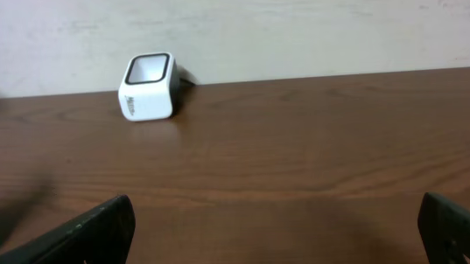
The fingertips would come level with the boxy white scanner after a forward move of 15 in.
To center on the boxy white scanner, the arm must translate left.
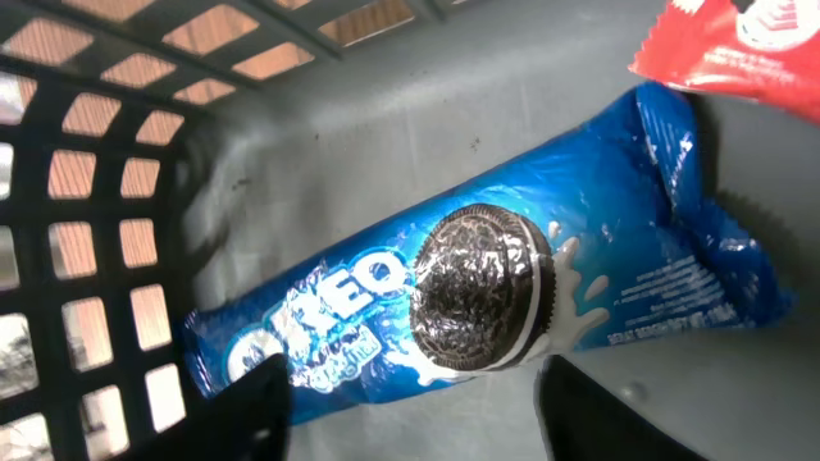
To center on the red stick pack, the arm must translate right.
